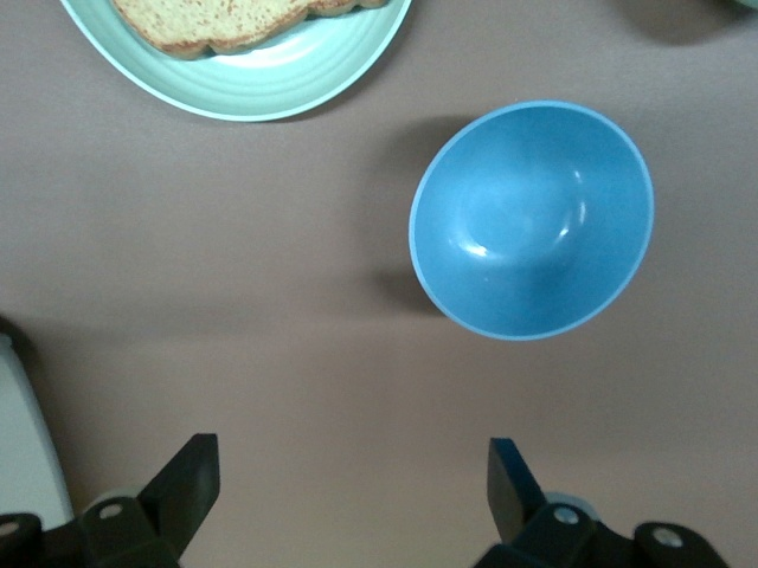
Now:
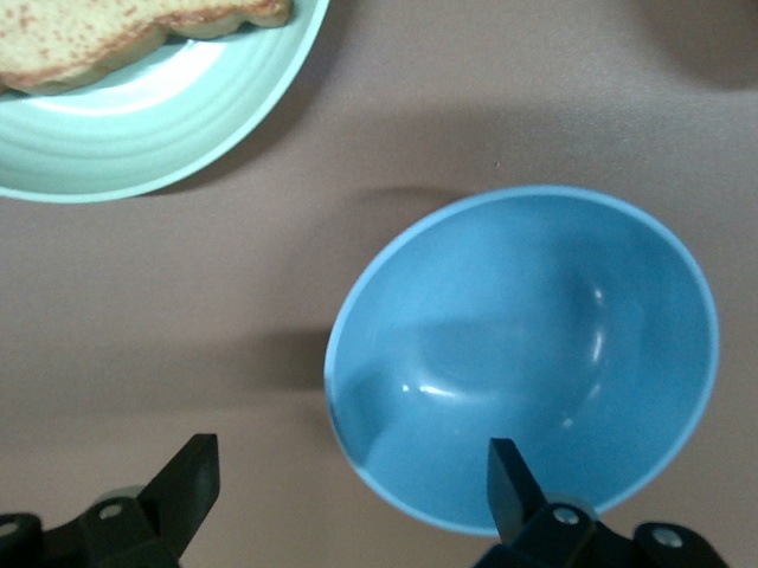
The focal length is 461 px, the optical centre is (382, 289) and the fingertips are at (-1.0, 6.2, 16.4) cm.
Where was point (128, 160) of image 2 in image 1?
[273, 96]
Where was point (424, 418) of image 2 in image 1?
[463, 268]
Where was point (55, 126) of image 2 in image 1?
[230, 74]
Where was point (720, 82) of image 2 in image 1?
[667, 39]
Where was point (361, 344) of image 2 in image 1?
[427, 215]
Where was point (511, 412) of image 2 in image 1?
[521, 264]
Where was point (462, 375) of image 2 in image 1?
[488, 240]
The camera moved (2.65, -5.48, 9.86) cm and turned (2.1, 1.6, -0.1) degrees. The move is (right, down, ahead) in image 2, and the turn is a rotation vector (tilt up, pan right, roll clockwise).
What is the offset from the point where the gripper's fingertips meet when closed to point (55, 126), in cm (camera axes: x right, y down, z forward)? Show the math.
Same point in image 1: (230, 74)
Lens distortion: small
Corrected for the turn = (230, 74) rotated by (-2.1, -1.6, 0.1) degrees = (219, 92)
Parallax in x = 219 - 55 = 164 px
Pixels from centre = 219 - 382 = -163 px
Depth = (focal length * move right - pixels from centre * move ahead) / parallax = (461 * 2.65 - (-163) * 9.86) / 164 = (1221.65 - (-1607.18)) / 164 = 2828.83 / 164 = 17.2 cm
Right of the camera ≈ -12.4 cm
Down from the camera ≈ -6.2 cm
From the fingertips = (right, down, depth) - fingertips = (-12.4, -6.2, 17.2) - (-1.0, 6.2, 16.4) = (-11.4, -12.4, 0.8) cm
Between the fingers? no
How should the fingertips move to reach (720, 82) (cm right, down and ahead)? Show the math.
Same point in image 1: (667, 39)
Lens distortion: small
Corrected for the turn = (667, 39) rotated by (-2.1, -1.6, 0.1) degrees = (645, 65)
Parallax in x = 645 - 720 = -75 px
Pixels from centre = 645 - 382 = 263 px
Depth = (focal length * move right - pixels from centre * move ahead) / parallax = (461 * 2.65 - 263 * 9.86) / (-75) = (1221.65 - 2593.18) / (-75) = -1371.53 / (-75) = 18.3 cm
Right of the camera ≈ 13.6 cm
Down from the camera ≈ -8.3 cm
From the fingertips = (right, down, depth) - fingertips = (13.6, -8.3, 18.3) - (-1.0, 6.2, 16.4) = (14.6, -14.5, 1.9) cm
Between the fingers? no
